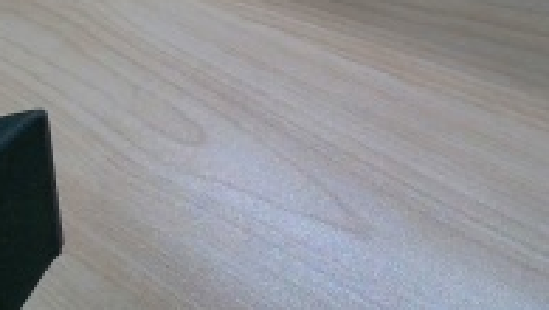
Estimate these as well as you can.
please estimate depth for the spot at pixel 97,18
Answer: 6.9 inches.
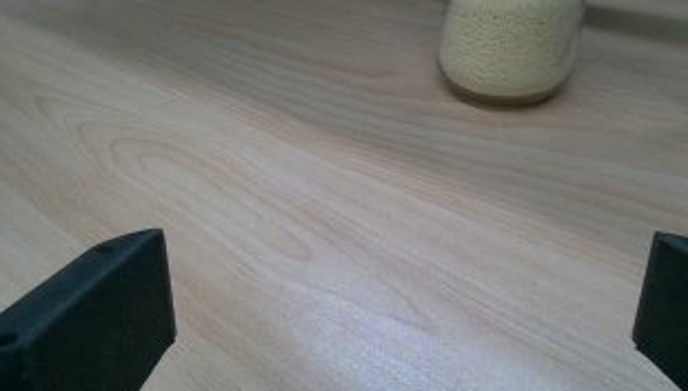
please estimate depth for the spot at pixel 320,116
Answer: 8.1 inches.
